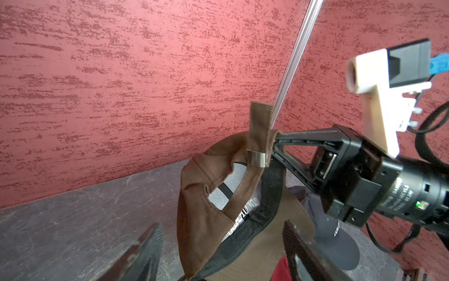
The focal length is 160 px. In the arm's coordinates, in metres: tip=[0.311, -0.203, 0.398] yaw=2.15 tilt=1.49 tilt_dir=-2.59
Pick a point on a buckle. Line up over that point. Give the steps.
Buckle: at (257, 158)
Going straight down, the gripper lands: below the image
Offset right in the image ≈ 0.035 m
Offset up in the image ≈ 0.068 m
Image right, in the arm's axes = (cos(yaw), sin(yaw)) = (cos(2.15), sin(2.15)) = (-0.547, 0.837)
Image up, in the arm's axes = (-sin(yaw), cos(yaw)) = (-0.837, -0.547)
Move = offset right · image right + offset up · image up = 0.035 · (-0.547, 0.837) + 0.068 · (-0.837, -0.547) = (-0.076, -0.008) m
Target = tip + move = (0.311, -0.203) + (-0.076, -0.008) = (0.235, -0.211) m
Length of the move = √((-0.076)² + (-0.008)²) = 0.076 m
Lined up already (within 0.02 m)? 0.076 ≥ 0.02, so no
